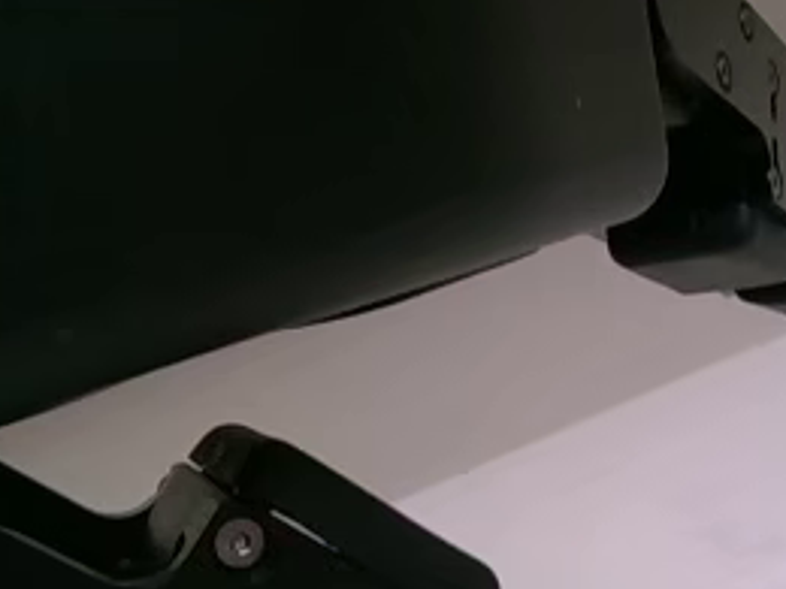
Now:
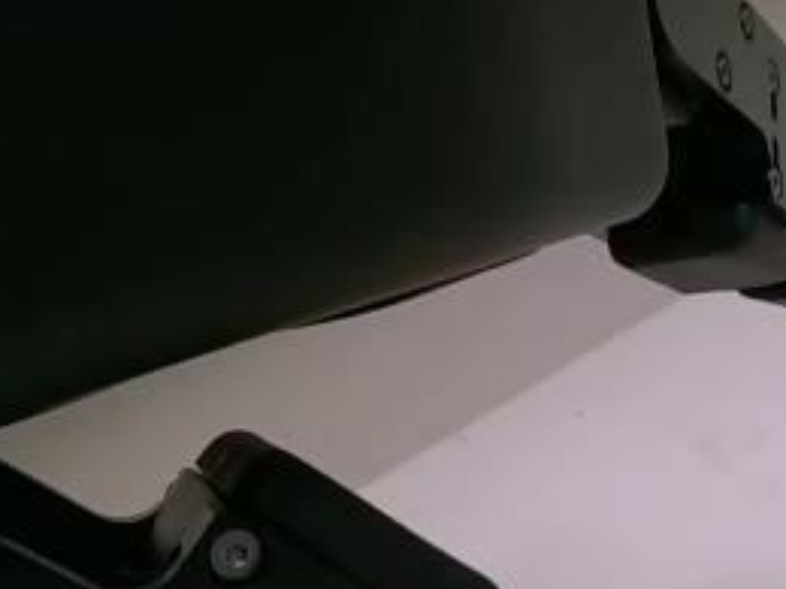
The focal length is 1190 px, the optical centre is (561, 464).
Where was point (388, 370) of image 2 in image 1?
[409, 394]
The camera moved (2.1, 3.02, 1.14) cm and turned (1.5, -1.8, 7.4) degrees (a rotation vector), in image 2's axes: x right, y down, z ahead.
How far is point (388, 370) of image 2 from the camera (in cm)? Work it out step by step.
In image 1: (409, 394)
Lens distortion: small
Without the rotation = (409, 394) rotated by (-1.5, 1.8, -7.4) degrees = (441, 443)
Parallax in y = 443 - 370 = 73 px
Pixels from centre = 443 - 464 = -21 px
Depth = (focal length * move down - pixels from centre * move ahead) / parallax = (1190 * 3.02 - (-21) * 1.14) / 73 = (3593.8 - (-23.94)) / 73 = 3617.74 / 73 = 49.6 cm
